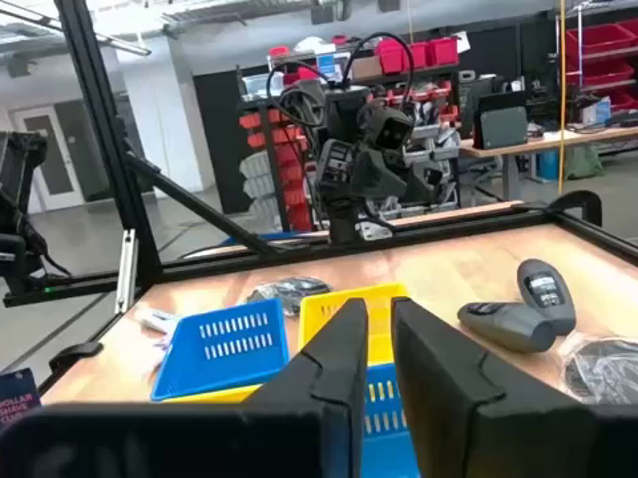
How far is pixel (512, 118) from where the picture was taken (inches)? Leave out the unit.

85.7

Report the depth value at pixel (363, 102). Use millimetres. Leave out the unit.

595

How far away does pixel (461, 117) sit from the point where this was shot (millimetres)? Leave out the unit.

2446

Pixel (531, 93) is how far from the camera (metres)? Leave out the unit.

2.258

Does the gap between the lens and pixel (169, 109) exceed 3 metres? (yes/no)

Yes

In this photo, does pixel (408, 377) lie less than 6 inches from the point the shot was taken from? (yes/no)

Yes

